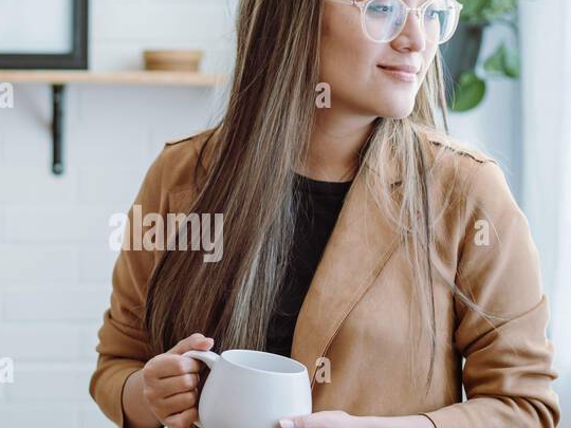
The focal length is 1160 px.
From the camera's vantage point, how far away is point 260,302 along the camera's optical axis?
1250 mm

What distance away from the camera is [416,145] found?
130 cm

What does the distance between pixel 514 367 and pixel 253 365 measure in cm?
28

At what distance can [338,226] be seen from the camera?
1249 millimetres

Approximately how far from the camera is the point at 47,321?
2511 millimetres

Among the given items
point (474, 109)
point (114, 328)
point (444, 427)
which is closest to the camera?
point (444, 427)

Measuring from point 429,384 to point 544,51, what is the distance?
4.08 feet

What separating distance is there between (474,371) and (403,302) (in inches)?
4.3

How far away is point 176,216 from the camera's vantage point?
137 centimetres

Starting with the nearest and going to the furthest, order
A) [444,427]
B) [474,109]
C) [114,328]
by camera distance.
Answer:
[444,427], [114,328], [474,109]

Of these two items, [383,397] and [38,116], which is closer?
[383,397]

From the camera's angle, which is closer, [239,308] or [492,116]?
[239,308]

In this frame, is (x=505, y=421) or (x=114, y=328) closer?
(x=505, y=421)

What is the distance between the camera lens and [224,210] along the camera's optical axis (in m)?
1.30

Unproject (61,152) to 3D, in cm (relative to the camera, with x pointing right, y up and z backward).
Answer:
(-48, 13, -250)

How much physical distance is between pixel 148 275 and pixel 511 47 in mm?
1369

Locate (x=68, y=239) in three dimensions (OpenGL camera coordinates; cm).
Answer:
(-48, -5, -252)

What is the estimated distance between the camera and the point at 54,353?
99.0 inches

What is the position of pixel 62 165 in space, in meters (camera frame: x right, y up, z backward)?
(-0.48, 0.11, -2.51)

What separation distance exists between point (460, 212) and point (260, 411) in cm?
33

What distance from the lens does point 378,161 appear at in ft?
4.22

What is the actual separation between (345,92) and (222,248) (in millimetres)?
215

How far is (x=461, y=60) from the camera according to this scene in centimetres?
234
